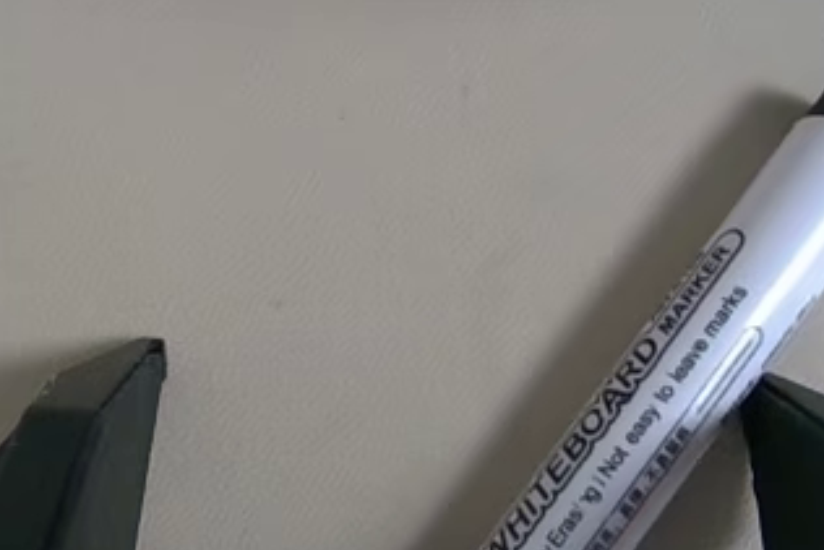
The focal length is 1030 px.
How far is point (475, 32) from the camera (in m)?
0.13
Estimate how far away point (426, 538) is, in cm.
12.2
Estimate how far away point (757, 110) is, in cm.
12.5
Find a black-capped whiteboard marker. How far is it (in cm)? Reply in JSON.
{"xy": [627, 467], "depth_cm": 11.5}
